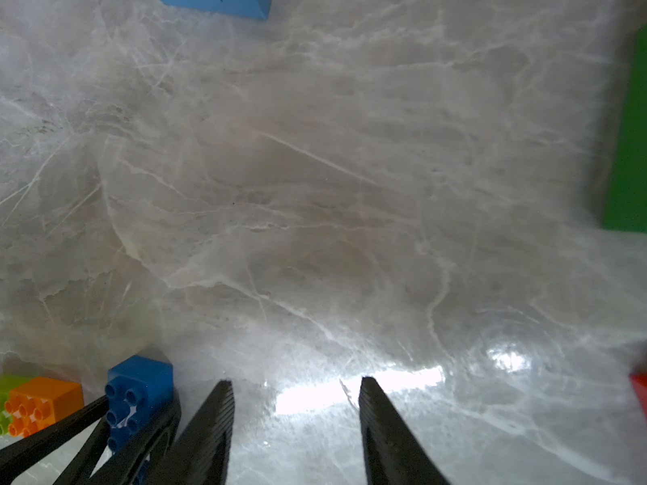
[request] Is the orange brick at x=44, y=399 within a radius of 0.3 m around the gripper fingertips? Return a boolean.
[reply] True
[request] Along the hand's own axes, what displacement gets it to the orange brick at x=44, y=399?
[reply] Left by 0.168 m, then down by 0.085 m, then forward by 0.057 m
